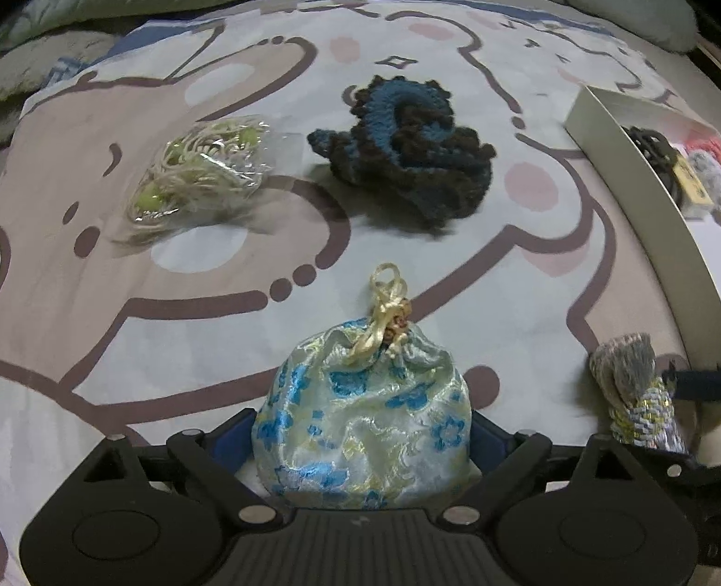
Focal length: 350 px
> Depth reading at the spot at (349,316)? Reply in plain English.
The camera is 16.5 cm from the spot at (349,316).
> Where along the depth axis is the cartoon-bear printed bedspread @ (175,347), counting from the camera? Reply in plain English.
It's roughly 15.7 cm from the lens.
> I need to know: is the spot at (243,398) over 22 cm from the camera? (yes/no)
No.
> How far is the spot at (566,89) from where the picture was taken? Reply in plain English.
Approximately 27.1 cm.
> Depth of the spot at (169,376) from the viewer? Reply in plain English.
15.1 cm or so.
> Guess how far the spot at (497,63) is from the lens. Reply in plain English.
It's roughly 27.1 cm from the lens.
> Tell me how far into the scene the spot at (278,307) sits, measured from the camera. Reply in plain English.
It's roughly 16.7 cm from the lens.
> Taking 6.3 cm as the threshold, is the spot at (418,471) beyond it from the camera? (yes/no)
Yes.
